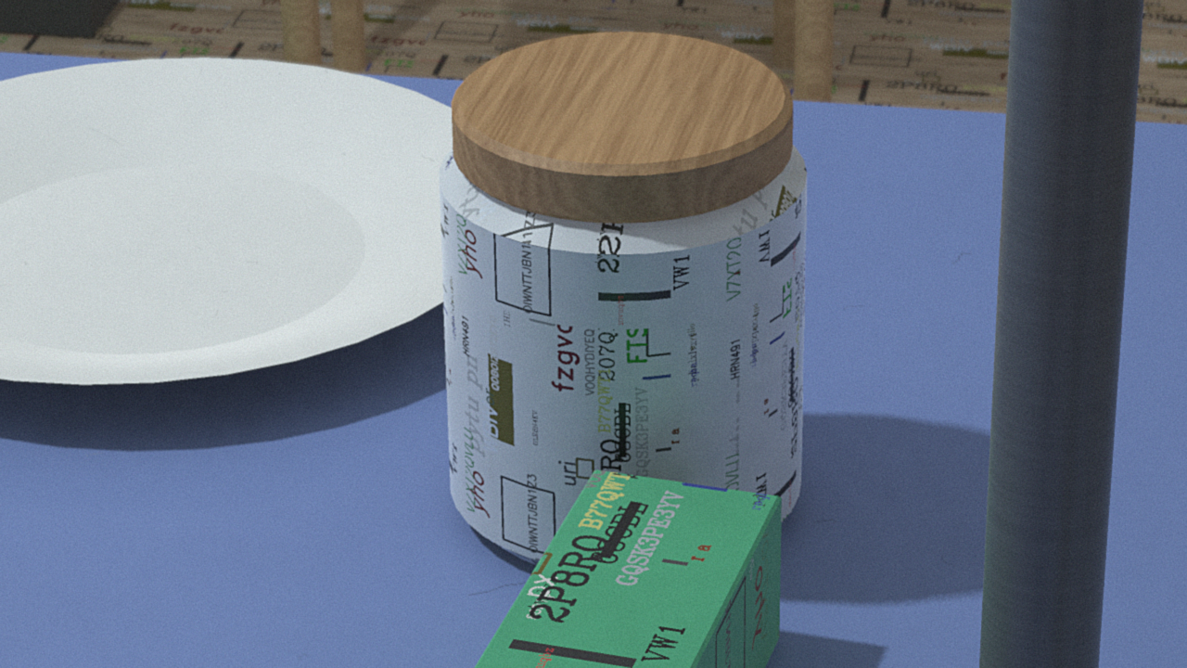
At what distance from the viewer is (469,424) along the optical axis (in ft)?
2.688

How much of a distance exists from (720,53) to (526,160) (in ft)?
0.240

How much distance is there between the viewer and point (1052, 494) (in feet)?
2.015

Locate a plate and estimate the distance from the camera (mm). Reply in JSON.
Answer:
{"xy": [210, 216], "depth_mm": 993}

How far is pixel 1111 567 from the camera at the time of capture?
2.705 feet

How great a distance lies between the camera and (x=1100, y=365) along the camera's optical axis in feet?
1.982

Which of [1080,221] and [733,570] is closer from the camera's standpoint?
[1080,221]

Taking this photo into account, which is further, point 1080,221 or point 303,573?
point 303,573

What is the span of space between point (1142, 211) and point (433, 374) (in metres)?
0.224

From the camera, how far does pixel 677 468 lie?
2.633 ft

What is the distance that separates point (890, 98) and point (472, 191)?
211.1cm

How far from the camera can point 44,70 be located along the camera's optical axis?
43.25 inches

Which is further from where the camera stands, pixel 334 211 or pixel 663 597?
pixel 334 211

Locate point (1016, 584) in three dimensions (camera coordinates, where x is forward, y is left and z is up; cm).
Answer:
(62.5, -7.8, -4.6)

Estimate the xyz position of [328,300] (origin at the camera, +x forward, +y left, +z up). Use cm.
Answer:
(94.5, 7.3, 0.9)

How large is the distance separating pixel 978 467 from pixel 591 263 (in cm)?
14.3

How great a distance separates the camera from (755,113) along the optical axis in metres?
0.793

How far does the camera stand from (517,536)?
82.0cm
